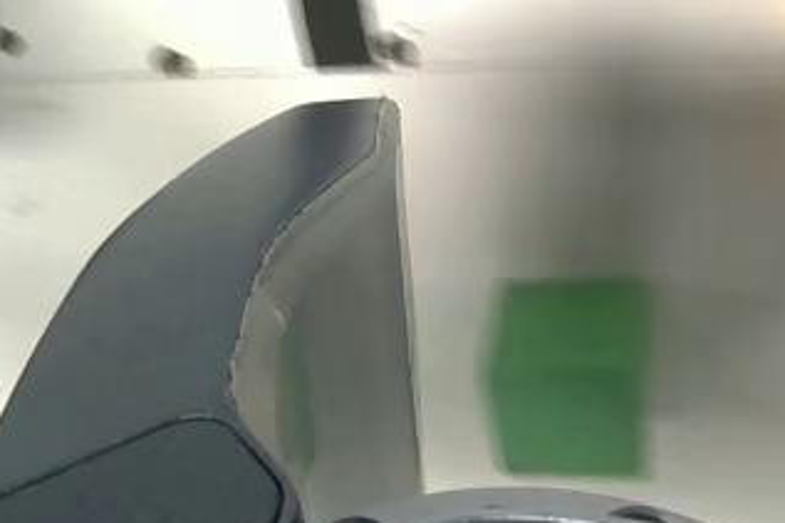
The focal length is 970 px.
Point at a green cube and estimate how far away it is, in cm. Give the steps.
Pixel: (570, 375)
Edges: (484, 377), (645, 377)
Apparent size = 645 - 484 = 161 px
True size: about 4.0 cm
Depth = focal length * true size / apparent size = 970 * 4.0 / 161 = 24.1 cm
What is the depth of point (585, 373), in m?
0.24
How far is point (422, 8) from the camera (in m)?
0.24
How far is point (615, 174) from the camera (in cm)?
25.7
